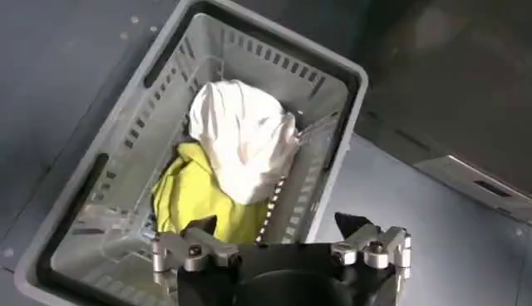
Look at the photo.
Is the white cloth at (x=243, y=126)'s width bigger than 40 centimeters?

no

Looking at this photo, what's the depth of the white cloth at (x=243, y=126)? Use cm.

approximately 50.1 centimeters

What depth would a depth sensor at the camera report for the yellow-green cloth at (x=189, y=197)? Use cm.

approximately 49.2 centimeters

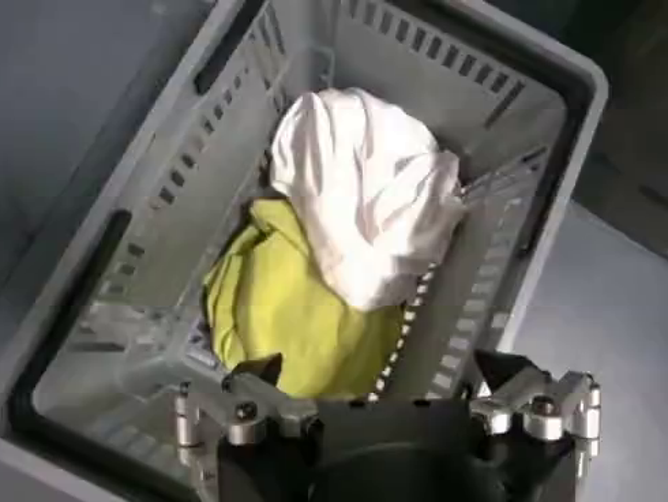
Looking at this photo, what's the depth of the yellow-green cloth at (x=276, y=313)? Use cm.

approximately 46.5 centimeters

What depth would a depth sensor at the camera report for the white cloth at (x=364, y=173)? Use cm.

approximately 45.9 centimeters

